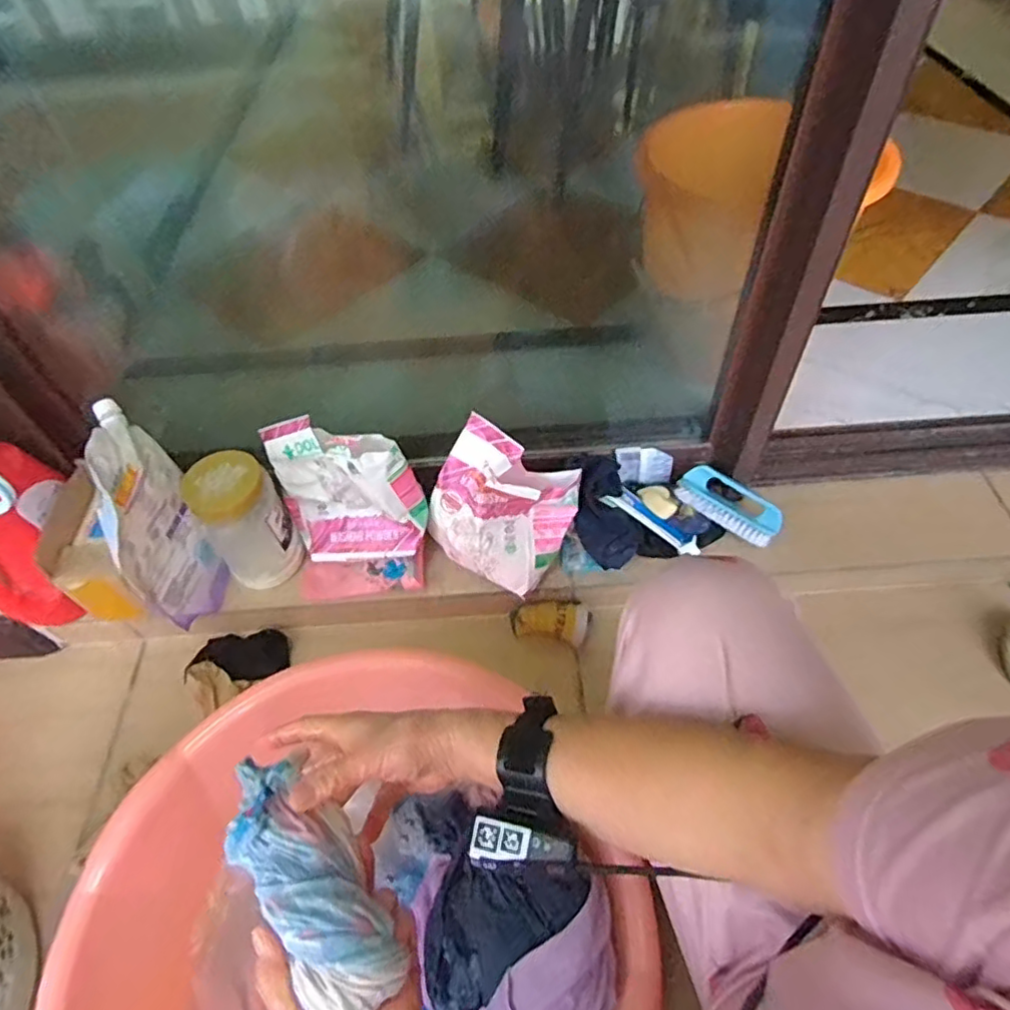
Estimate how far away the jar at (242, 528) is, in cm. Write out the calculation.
Endpoints: (205, 456), (285, 582)
Physical size ≈ 19.2 cm
Apparent size = √((285 − 205)² + (582 − 456)²) = 149 px
Focal length ≈ 630 px
Distance from the camera = focal length × physical size ÷ apparent size = 630 × 19.2 ÷ 149 = 81.2 cm
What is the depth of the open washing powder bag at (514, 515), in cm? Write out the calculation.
Endpoints: (439, 472), (563, 542)
Physical size ≈ 18.1 cm
Apparent size = √((563 − 439)² + (542 − 472)²) = 142 px
Distance from the camera = focal length × physical size ÷ apparent size = 630 × 18.1 ÷ 142 = 80.3 cm
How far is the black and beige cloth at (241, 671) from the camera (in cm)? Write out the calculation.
Endpoints: (193, 687), (285, 633)
Physical size ≈ 14.3 cm
Apparent size = √((285 − 193)² + (687 − 633)²) = 107 px
Distance from the camera = focal length × physical size ÷ apparent size = 630 × 14.3 ÷ 107 = 84.2 cm
